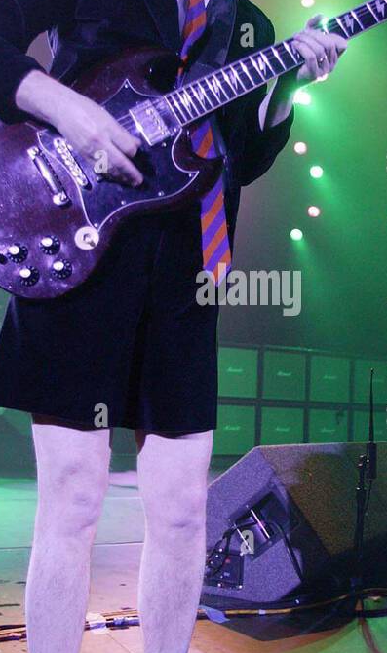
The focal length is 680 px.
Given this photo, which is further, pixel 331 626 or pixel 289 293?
pixel 289 293

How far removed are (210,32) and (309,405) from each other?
8.45 m

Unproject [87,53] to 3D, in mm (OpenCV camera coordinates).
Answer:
(-246, -645, 1634)

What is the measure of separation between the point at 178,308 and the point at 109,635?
64.7 inches

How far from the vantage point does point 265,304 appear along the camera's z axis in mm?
11644

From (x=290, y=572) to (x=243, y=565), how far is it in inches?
12.2

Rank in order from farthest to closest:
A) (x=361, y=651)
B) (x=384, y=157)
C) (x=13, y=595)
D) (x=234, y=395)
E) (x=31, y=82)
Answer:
1. (x=384, y=157)
2. (x=234, y=395)
3. (x=13, y=595)
4. (x=361, y=651)
5. (x=31, y=82)

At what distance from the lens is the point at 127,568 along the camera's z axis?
3.81 metres

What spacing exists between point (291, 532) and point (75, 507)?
165cm

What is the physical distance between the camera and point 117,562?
3939 millimetres

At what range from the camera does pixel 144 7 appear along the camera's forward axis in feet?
5.38

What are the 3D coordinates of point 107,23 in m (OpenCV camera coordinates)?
(-0.20, -0.71, 1.62)

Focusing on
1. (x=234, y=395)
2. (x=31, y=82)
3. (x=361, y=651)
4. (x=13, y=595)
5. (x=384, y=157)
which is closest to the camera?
(x=31, y=82)

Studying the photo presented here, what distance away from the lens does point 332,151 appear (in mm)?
10769

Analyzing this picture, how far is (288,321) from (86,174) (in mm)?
10336

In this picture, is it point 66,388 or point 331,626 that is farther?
point 331,626

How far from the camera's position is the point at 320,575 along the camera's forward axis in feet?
9.81

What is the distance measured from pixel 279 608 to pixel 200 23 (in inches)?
97.5

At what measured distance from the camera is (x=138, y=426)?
1.61 metres

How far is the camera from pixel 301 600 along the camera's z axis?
10.4ft

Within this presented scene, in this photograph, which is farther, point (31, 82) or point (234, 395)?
point (234, 395)

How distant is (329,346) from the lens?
12003 mm

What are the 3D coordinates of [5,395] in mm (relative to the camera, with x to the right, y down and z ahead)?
(-400, 148, 1490)
